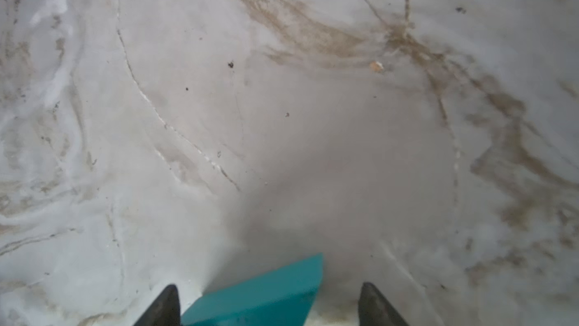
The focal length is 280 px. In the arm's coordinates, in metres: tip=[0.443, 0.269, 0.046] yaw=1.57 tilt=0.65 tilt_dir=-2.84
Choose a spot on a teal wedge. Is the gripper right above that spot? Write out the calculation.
Teal wedge: at (253, 324)
Where the gripper would land: (272, 300)
Gap right in the image ≈ -0.004 m
Gap up in the image ≈ -0.004 m
Image right, in the arm's axes = (cos(yaw), sin(yaw)) = (cos(1.57), sin(1.57)) = (0.001, 1.000)
Image up, in the arm's axes = (-sin(yaw), cos(yaw)) = (-1.000, 0.001)
Move = gap right × image right + gap up × image up = -0.004 × (0.001, 1.000) + (-0.004) × (-1.000, 0.001) = (0.004, -0.004) m
New position = tip + move = (0.443, 0.269) + (0.004, -0.004) = (0.447, 0.265) m
Length of the move = √(0.004² + (-0.004)²) = 0.006 m
Lined up (within 0.02 m)? 0.006 < 0.02, so yes
